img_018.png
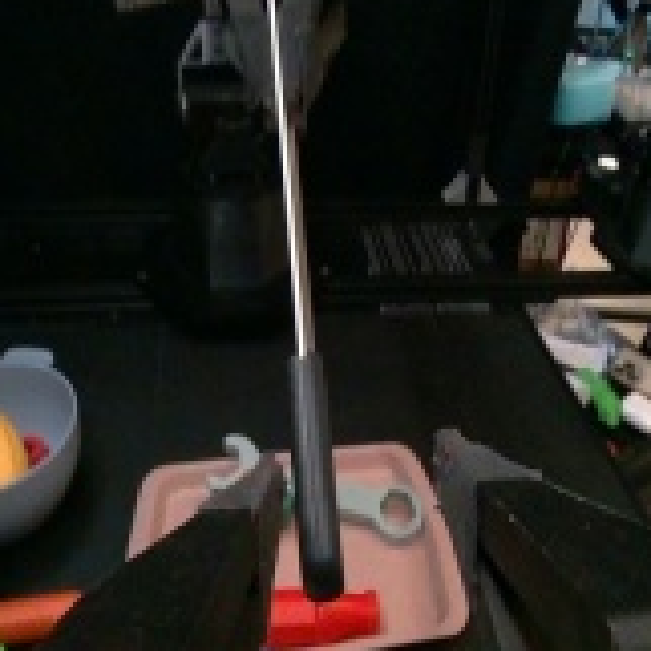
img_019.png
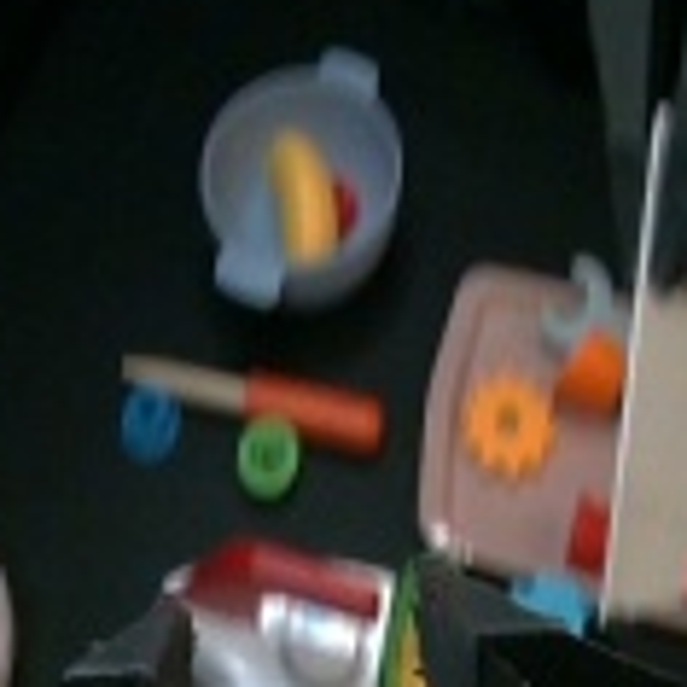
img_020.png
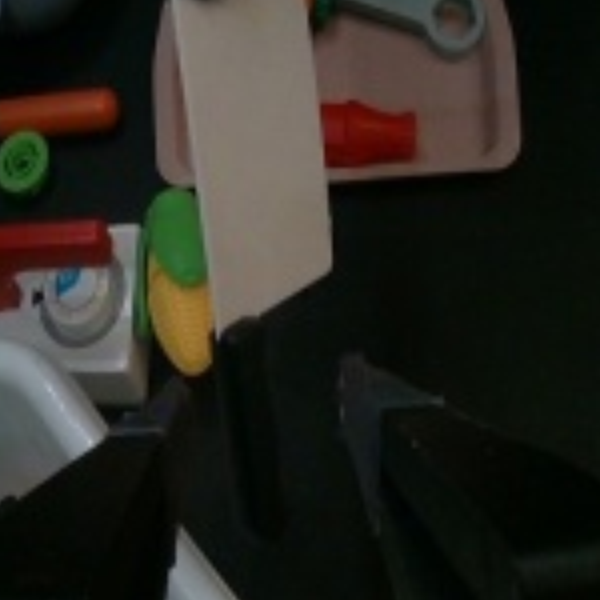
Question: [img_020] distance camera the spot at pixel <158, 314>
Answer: Seen from the camera, the spot at pixel <158, 314> lies at a depth of 329mm.

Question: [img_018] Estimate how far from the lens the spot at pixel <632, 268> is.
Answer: The camera depth at the spot at pixel <632, 268> is 785mm.

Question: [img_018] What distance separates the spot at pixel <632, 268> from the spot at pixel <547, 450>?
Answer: From the spot at pixel <632, 268> to the spot at pixel <547, 450> it is 325mm.

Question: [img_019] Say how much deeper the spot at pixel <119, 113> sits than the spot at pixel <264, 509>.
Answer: Along the optical axis, the spot at pixel <119, 113> is offset behind the spot at pixel <264, 509> by 175mm.

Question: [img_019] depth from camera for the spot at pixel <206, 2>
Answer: The z-distance from the camera to the spot at pixel <206, 2> is 768mm.

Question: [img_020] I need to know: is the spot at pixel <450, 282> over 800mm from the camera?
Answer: No.

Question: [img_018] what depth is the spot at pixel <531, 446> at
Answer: The spot at pixel <531, 446> sits 562mm from the camera.

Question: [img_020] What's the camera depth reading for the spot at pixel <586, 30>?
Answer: The range from the camera to the spot at pixel <586, 30> is 429mm.

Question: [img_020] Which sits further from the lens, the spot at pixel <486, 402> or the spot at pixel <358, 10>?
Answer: Of the spot at pixel <358, 10> and the spot at pixel <486, 402>, the one farther from the camera is the spot at pixel <358, 10>.

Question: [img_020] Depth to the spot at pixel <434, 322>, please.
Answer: Seen from the camera, the spot at pixel <434, 322> lies at a depth of 364mm.

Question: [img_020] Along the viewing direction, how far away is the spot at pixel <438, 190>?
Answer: The distance from the camera to the spot at pixel <438, 190> is 392mm.

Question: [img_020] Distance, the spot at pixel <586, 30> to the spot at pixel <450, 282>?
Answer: The spot at pixel <586, 30> and the spot at pixel <450, 282> sit about 173mm from each other.

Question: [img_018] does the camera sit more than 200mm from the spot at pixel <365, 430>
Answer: Yes.

